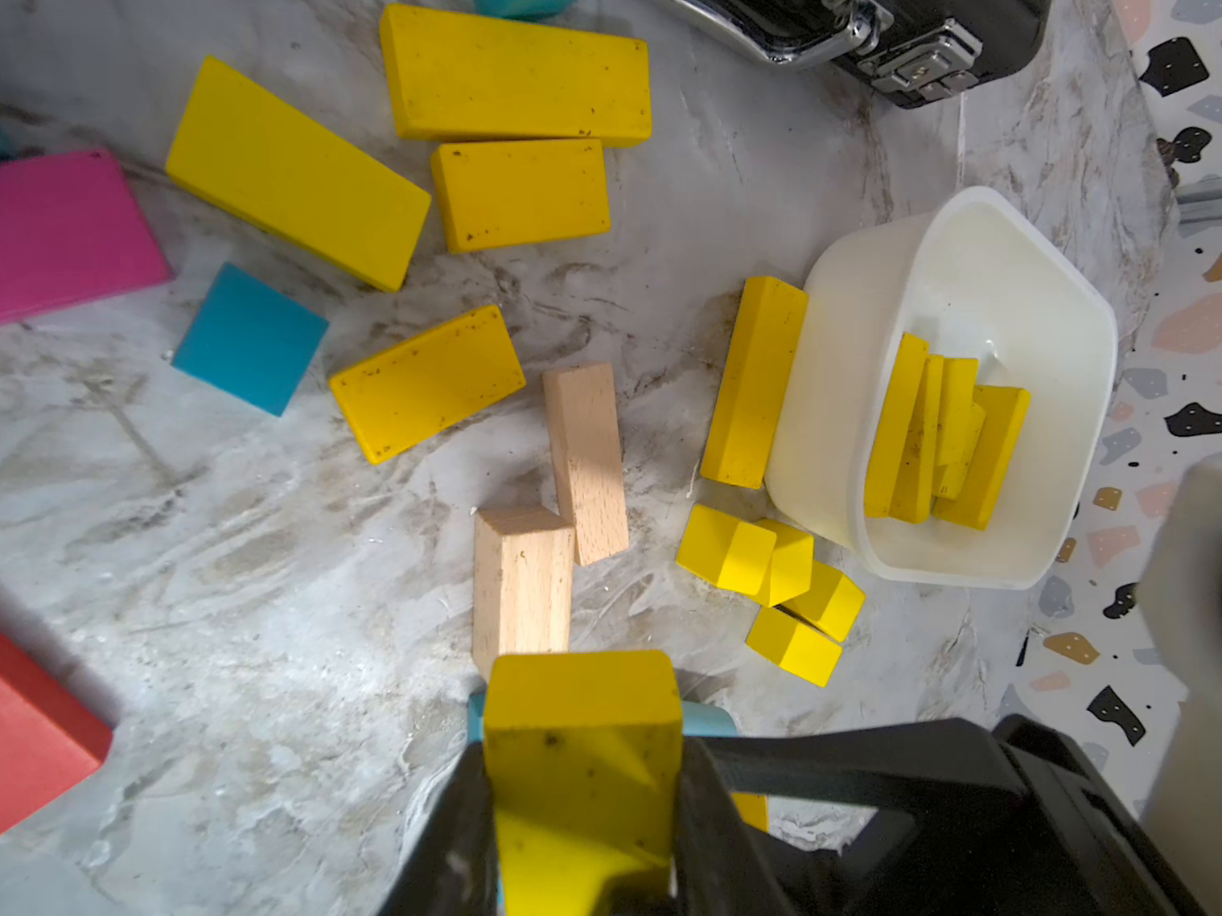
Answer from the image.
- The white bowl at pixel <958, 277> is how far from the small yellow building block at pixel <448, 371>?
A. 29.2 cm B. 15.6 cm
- A. 29.2 cm
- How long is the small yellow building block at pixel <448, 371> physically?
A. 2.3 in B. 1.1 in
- A. 2.3 in
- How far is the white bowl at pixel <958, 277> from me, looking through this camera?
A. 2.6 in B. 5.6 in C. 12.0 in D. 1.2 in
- C. 12.0 in
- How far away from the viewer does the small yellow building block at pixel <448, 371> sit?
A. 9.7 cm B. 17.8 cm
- B. 17.8 cm
